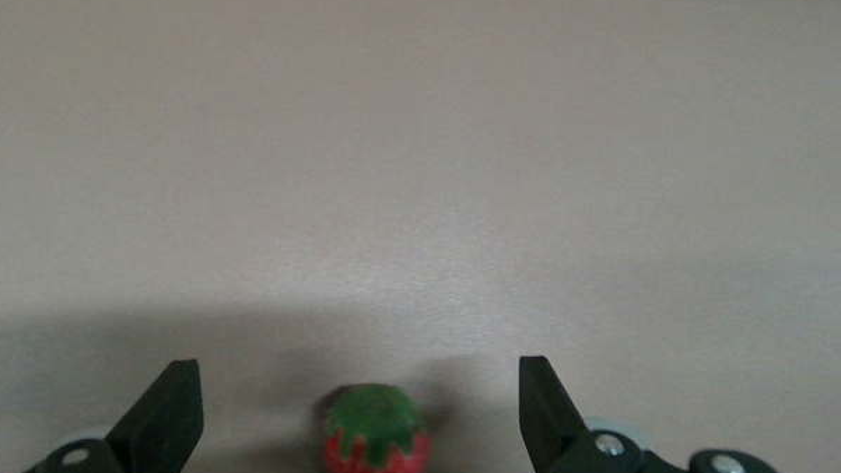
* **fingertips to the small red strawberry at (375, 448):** 0.022 metres.
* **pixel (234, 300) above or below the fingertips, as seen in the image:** Above.
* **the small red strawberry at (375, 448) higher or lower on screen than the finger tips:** Lower.
